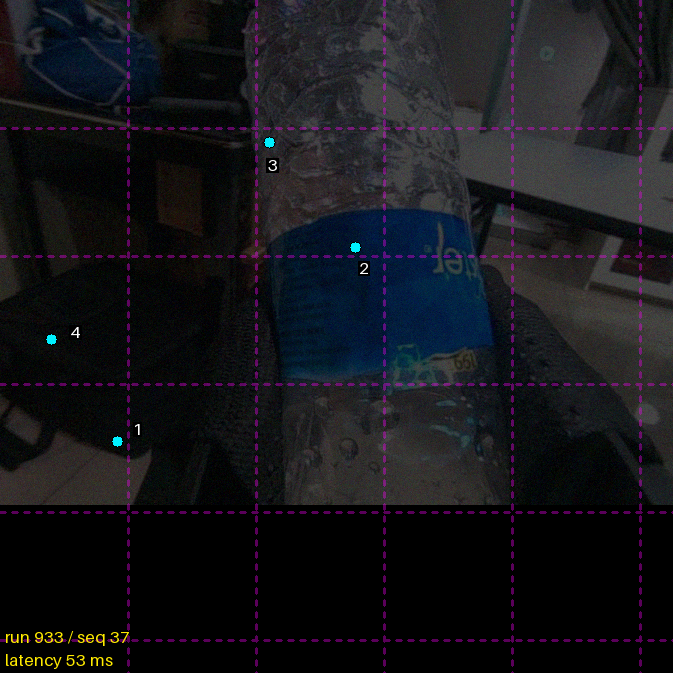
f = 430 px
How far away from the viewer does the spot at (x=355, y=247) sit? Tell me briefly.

It's 7.0 cm away.

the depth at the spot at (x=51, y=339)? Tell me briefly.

It's roughly 89.5 cm from the lens.

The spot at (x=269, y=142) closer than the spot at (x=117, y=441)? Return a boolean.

true

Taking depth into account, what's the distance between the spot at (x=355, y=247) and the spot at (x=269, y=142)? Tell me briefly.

Around 3.5 cm, point to point.

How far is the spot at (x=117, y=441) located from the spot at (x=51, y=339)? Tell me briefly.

Looks like 25.8 cm.

